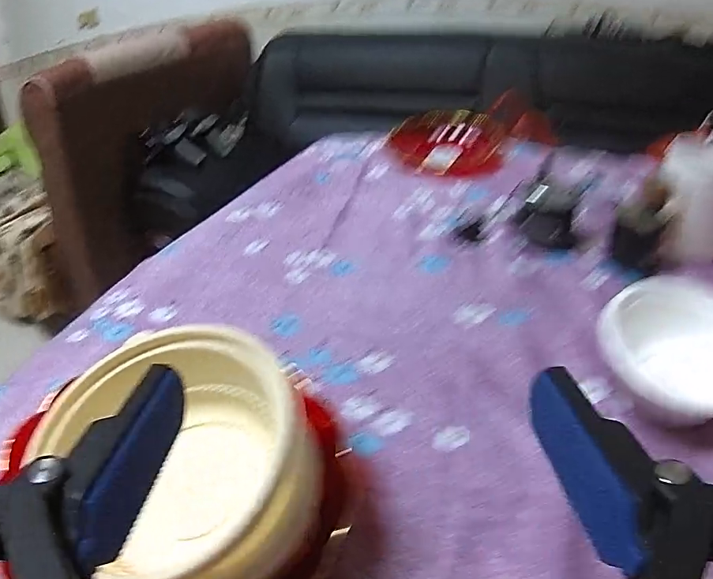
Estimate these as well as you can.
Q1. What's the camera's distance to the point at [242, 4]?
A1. 171.0 cm

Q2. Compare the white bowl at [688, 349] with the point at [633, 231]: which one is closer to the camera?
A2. the white bowl at [688, 349]

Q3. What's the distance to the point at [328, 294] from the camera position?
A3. 42.2 cm

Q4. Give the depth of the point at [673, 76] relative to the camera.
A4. 115.1 cm

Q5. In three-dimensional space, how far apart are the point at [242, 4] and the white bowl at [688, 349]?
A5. 199.5 cm

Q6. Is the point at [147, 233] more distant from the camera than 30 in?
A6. yes

